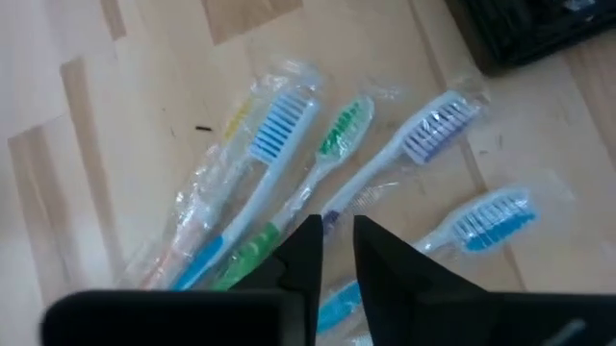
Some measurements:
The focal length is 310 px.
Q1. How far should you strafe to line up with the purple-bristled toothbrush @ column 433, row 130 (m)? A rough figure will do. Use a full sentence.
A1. The side offset from the fingertips to the purple-bristled toothbrush @ column 433, row 130 works out to 0.04 metres right.

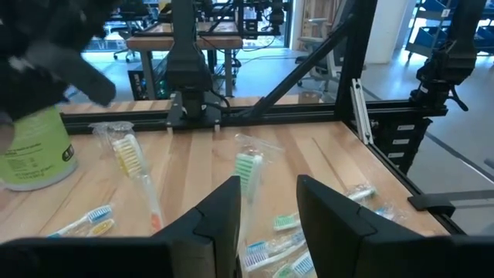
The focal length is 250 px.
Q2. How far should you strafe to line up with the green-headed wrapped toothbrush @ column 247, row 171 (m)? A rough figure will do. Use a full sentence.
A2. The side offset from the fingertips to the green-headed wrapped toothbrush @ column 247, row 171 works out to 0.01 metres left.

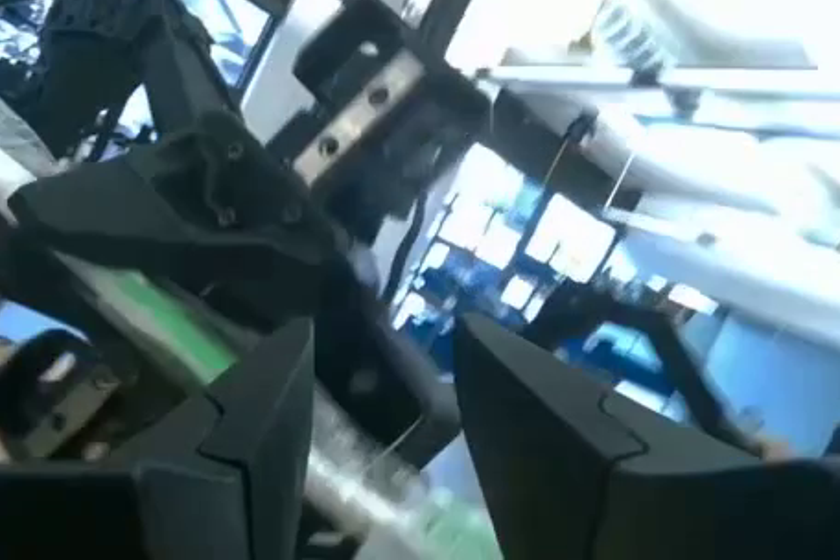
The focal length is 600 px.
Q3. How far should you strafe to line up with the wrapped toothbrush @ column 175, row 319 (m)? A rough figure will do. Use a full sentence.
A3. The side offset from the fingertips to the wrapped toothbrush @ column 175, row 319 works out to 0.05 metres left.

